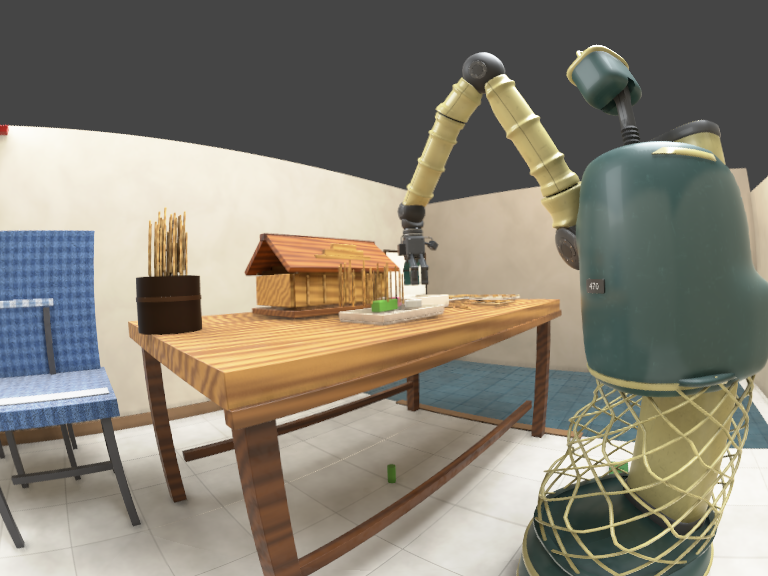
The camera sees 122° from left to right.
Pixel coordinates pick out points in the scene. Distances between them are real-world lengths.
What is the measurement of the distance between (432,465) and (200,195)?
7.092 feet

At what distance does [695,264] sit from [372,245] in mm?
1260

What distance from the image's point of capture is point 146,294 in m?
0.786

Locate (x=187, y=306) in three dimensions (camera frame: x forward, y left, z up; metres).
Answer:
(0.844, 0.513, -0.048)

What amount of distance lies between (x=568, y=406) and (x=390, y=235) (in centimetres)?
234.1

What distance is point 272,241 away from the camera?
1176mm

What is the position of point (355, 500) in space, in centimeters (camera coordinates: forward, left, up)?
(124.9, 11.2, -83.8)

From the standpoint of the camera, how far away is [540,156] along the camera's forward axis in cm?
79.4

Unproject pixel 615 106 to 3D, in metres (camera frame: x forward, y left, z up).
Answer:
(0.665, -0.557, 0.437)

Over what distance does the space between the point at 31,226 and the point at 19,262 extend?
63.6 centimetres

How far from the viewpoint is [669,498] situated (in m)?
0.582

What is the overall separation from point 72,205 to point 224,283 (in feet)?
3.850

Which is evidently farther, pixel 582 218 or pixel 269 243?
pixel 269 243

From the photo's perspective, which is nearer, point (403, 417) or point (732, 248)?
point (732, 248)

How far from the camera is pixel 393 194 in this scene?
367.6cm

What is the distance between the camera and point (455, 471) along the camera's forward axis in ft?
3.648

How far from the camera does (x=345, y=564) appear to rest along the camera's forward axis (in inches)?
34.29

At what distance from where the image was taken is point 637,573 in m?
0.459

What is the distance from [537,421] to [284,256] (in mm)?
1505

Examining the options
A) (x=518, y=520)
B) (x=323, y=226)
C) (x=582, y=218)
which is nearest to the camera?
(x=582, y=218)

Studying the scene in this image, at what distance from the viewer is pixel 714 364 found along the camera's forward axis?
465 mm

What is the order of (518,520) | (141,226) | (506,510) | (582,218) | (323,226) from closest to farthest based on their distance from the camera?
(582,218) < (518,520) < (506,510) < (141,226) < (323,226)

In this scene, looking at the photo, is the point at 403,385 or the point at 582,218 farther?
the point at 403,385
